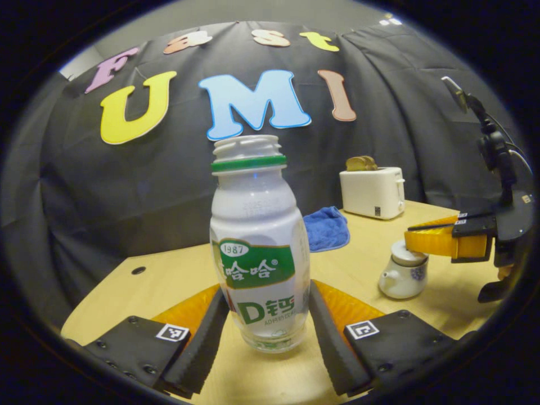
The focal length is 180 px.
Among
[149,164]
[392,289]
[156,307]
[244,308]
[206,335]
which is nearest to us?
[206,335]

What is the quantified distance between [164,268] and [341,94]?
3.642ft

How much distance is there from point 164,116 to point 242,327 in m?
0.749

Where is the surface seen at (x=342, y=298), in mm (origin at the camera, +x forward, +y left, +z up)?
(102, -52, -76)

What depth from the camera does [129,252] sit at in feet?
1.887

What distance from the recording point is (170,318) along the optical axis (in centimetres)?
7.6

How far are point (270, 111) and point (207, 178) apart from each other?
1.254 feet

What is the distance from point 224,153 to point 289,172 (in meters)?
0.604

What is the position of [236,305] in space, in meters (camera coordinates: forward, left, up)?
(0.100, 0.022, -0.078)

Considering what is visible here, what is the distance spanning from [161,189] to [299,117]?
62.0 centimetres

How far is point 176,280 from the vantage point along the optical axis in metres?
0.394

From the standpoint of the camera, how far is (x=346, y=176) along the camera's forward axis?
25.58 inches

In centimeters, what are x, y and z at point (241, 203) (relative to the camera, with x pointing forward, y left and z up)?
(9.1, 1.4, 0.0)

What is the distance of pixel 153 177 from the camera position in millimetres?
556

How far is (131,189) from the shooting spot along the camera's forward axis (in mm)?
539

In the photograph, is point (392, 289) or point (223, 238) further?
point (392, 289)

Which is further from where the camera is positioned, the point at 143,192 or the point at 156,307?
the point at 143,192

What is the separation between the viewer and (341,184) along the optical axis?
697 mm

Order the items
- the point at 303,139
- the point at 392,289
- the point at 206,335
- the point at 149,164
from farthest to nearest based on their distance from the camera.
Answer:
1. the point at 303,139
2. the point at 149,164
3. the point at 392,289
4. the point at 206,335

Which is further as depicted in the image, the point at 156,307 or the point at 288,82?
the point at 288,82

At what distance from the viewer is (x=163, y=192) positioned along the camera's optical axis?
1.881 ft

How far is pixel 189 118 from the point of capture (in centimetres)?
55.4

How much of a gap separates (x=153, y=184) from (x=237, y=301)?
2.076 ft
